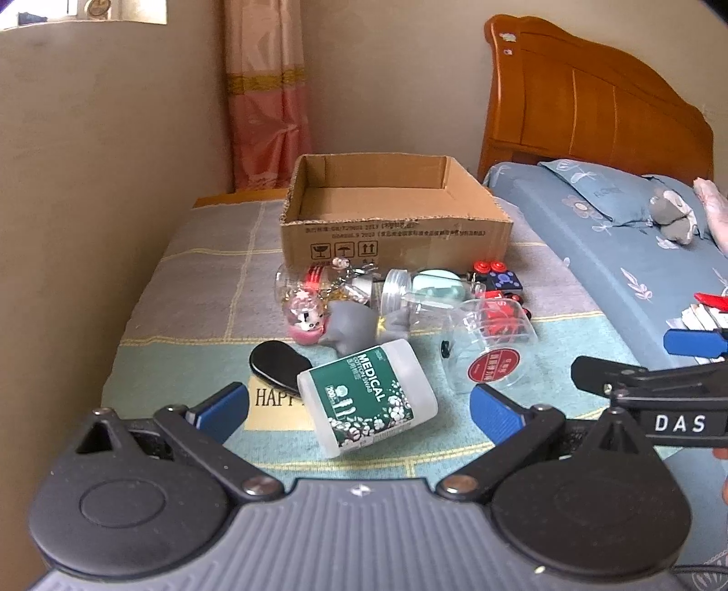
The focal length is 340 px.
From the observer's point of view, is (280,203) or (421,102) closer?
(280,203)

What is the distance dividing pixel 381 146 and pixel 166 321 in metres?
1.161

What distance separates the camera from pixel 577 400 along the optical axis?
0.855 ft

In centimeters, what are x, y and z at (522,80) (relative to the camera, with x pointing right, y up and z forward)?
(58.9, 82.1, 92.6)

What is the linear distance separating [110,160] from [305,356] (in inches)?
14.94

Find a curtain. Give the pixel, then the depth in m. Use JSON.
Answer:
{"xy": [269, 114], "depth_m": 0.821}

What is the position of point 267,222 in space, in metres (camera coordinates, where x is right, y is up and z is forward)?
(-0.136, 0.122, 0.472)

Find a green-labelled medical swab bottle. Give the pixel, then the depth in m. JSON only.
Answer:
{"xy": [369, 400], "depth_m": 0.217}

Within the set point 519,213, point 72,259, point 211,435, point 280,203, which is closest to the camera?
point 211,435

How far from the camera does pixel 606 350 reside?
1.002 ft

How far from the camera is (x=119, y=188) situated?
14.52 inches

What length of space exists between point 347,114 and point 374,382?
1.198 m

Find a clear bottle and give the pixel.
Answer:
[423,291]

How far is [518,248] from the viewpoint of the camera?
447 millimetres

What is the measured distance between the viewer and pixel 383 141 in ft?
4.018

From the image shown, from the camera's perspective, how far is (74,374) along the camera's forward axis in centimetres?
27.4

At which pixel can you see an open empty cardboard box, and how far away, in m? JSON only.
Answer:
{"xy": [391, 227], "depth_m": 0.332}

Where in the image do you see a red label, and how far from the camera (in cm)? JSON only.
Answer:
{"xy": [492, 355], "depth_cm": 23.9}

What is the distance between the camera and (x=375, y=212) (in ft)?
1.554

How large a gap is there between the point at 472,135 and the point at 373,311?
1251mm

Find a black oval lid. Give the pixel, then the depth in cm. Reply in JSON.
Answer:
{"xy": [278, 366], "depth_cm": 27.4}

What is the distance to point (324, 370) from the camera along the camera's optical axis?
0.733ft
